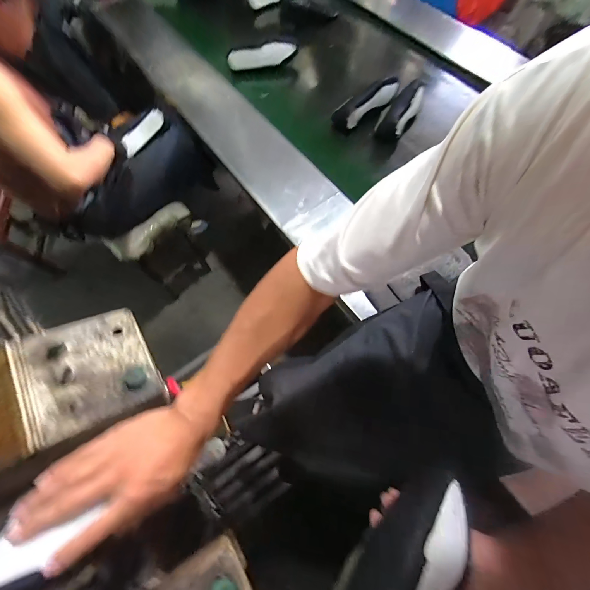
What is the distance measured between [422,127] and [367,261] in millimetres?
1187

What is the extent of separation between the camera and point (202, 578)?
0.48 meters

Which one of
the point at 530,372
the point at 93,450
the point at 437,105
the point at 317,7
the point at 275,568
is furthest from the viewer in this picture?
the point at 317,7

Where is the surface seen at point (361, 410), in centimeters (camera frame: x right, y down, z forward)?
(13.7, 23.7, 58.9)

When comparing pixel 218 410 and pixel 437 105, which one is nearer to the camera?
pixel 218 410

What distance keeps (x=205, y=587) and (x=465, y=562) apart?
0.42 meters

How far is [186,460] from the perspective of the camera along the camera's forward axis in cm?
32.8

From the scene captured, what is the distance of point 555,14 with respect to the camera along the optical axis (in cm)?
123.6

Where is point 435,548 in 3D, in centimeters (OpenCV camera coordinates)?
(15.0, 27.0, 30.6)

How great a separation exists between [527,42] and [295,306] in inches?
73.59

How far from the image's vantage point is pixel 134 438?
0.32m

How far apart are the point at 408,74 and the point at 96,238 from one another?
154.5 cm

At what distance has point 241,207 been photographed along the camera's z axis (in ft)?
4.60

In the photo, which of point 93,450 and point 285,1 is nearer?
point 93,450

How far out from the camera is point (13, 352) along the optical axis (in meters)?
0.57

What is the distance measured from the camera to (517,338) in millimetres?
281

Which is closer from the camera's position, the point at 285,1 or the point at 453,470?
the point at 453,470

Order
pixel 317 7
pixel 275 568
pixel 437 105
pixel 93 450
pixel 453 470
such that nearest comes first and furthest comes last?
pixel 93 450 → pixel 453 470 → pixel 275 568 → pixel 437 105 → pixel 317 7

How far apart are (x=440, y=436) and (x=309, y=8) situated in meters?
1.73

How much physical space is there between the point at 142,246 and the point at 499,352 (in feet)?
3.94

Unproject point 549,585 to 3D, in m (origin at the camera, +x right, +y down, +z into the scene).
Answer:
(0.283, 0.323, 0.320)

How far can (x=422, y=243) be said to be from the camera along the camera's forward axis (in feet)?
0.85

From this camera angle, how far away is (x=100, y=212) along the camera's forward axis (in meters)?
1.08
